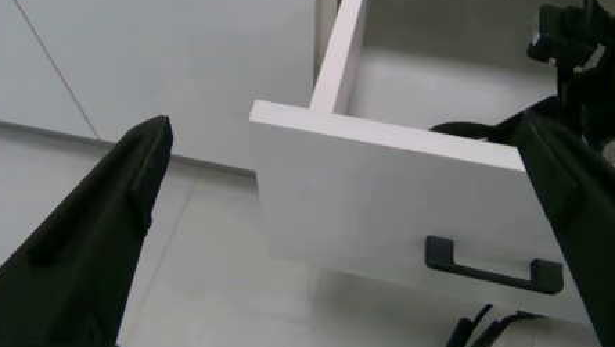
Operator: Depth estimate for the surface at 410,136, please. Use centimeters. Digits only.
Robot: 28.7
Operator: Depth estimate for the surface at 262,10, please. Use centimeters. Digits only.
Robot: 50.4
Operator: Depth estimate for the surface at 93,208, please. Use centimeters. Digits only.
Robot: 9.1
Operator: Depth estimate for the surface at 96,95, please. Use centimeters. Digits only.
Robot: 70.9
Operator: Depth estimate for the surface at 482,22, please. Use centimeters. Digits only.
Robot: 60.2
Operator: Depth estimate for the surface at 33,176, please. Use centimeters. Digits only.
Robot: 87.9
